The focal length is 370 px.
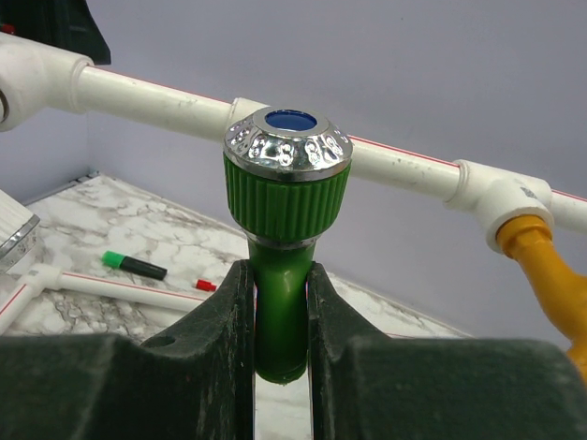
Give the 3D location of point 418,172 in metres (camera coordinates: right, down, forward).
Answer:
(0.079, -0.030, 0.230)

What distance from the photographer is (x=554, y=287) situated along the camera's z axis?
179mm

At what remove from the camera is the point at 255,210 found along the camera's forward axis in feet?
0.351

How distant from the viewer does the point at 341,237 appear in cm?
72.1

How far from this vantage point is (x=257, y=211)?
4.19 inches

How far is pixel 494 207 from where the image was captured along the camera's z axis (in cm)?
21.7

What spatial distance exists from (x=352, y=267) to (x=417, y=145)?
0.903 ft

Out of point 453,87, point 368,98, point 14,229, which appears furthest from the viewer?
point 368,98

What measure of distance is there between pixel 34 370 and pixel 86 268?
2.120ft

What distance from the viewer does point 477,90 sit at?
1.731ft

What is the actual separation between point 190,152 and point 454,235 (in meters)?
0.536

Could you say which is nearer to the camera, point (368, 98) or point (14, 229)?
point (14, 229)

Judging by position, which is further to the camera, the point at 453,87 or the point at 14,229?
the point at 453,87

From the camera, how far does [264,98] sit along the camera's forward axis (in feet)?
2.133

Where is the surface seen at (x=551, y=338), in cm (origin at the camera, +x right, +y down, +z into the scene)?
(47.6, 21.8, 65.9)

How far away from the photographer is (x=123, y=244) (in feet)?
2.176

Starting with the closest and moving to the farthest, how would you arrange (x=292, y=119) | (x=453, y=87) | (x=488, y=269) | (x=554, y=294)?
(x=292, y=119), (x=554, y=294), (x=453, y=87), (x=488, y=269)

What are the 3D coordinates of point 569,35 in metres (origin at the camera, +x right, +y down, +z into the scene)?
(0.355, -0.237, 0.465)

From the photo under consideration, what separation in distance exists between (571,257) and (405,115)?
35.8cm

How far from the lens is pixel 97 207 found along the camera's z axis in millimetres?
733

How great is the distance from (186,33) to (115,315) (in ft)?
1.601

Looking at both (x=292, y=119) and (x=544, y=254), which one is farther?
(x=544, y=254)

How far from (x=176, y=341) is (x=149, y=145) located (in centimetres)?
79.3
